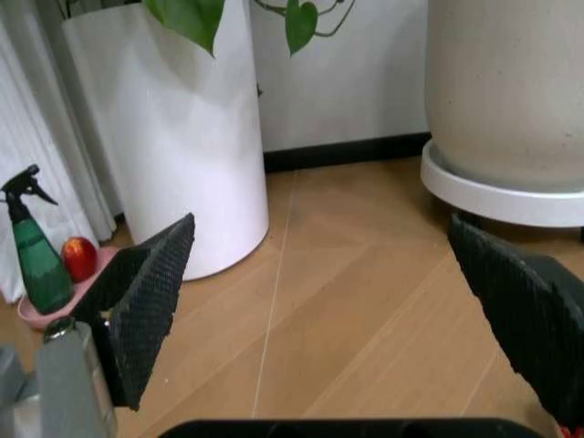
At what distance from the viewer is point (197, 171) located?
56.9 cm

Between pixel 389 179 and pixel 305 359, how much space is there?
0.575 meters

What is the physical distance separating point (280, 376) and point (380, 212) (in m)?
0.439

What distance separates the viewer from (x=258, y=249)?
703mm

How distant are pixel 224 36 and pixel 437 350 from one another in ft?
1.734

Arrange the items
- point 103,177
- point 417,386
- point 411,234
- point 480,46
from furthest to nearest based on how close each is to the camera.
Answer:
point 103,177
point 411,234
point 480,46
point 417,386

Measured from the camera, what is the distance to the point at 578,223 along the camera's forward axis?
486 mm

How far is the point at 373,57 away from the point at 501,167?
522mm

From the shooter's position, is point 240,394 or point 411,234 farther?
point 411,234

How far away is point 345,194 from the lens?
33.58 inches

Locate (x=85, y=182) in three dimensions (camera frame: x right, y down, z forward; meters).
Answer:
(-0.541, -0.075, 0.779)

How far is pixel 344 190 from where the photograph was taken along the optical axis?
87.4 centimetres

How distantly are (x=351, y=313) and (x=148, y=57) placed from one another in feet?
1.557

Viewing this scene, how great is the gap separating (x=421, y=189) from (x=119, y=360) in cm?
85.1

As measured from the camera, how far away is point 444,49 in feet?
1.827

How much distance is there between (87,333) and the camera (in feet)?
0.223

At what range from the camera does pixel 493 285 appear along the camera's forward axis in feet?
0.308

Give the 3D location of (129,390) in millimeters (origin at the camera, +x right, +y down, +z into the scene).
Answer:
(-42, 34, 78)

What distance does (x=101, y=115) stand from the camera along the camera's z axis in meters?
0.552

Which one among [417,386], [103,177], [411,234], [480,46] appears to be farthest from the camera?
[103,177]

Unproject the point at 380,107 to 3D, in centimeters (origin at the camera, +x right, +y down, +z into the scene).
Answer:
(30.6, -28.0, 97.0)

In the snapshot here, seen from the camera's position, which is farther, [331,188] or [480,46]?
[331,188]

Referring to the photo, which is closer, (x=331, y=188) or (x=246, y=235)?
(x=246, y=235)
